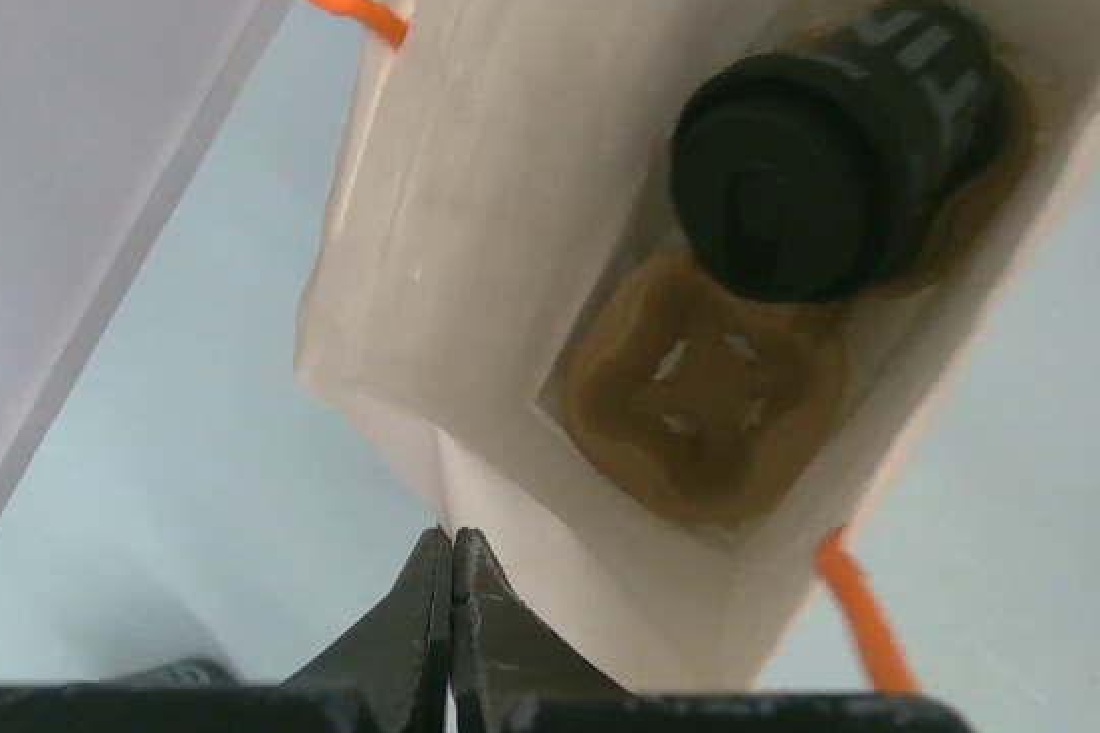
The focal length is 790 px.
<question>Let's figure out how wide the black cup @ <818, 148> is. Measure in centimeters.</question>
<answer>roughly 8.0 cm</answer>
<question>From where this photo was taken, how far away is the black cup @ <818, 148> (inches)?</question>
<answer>roughly 9.5 in</answer>
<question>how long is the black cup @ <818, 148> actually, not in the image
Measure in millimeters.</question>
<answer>roughly 118 mm</answer>
